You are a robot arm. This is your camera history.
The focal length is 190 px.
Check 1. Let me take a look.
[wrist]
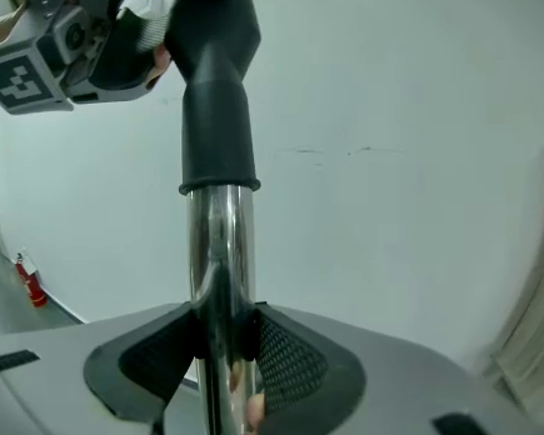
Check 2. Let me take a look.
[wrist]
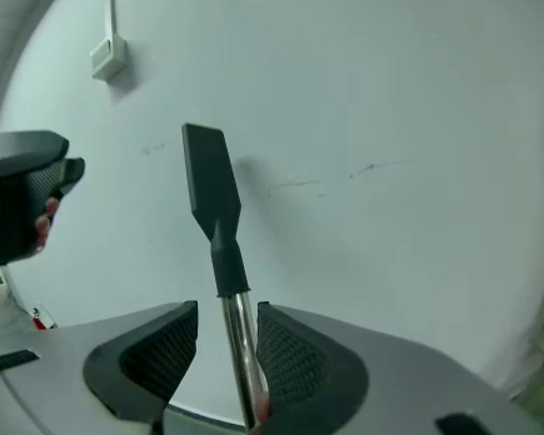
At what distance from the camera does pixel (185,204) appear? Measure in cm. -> Estimated at 34.4 cm.
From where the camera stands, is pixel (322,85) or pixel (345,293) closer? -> Pixel (322,85) is closer.
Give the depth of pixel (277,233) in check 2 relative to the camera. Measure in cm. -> I'd say 33.6 cm.
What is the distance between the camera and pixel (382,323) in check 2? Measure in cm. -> 35.3 cm from the camera.
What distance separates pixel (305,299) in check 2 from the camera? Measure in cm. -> 36.0 cm or so.
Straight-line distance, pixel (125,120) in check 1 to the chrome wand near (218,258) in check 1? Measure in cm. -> Best guess: 50.0 cm.
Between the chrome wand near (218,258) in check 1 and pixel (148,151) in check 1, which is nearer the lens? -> Closer: the chrome wand near (218,258) in check 1
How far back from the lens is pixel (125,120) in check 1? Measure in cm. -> Roughly 34.8 cm from the viewpoint.
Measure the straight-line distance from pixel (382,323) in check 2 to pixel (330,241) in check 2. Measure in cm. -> That's roughly 21.8 cm.
